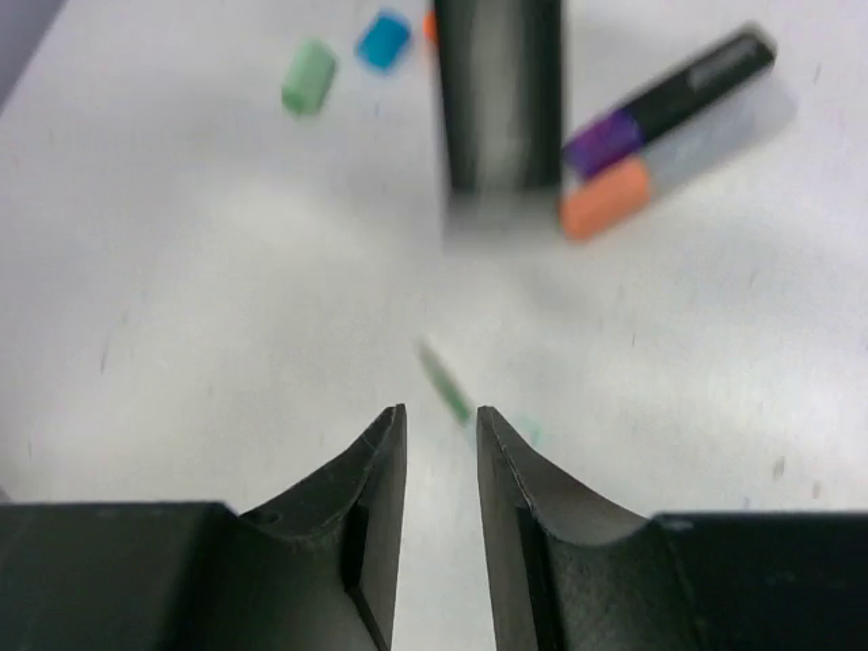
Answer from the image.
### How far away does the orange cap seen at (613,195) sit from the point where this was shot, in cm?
around 25.3 cm

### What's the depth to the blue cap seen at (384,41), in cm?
around 32.4 cm

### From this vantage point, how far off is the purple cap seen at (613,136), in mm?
around 261 mm

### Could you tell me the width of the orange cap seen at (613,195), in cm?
around 2.3 cm

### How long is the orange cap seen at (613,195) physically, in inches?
around 1.8 in

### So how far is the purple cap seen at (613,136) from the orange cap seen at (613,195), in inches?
around 1.3 in

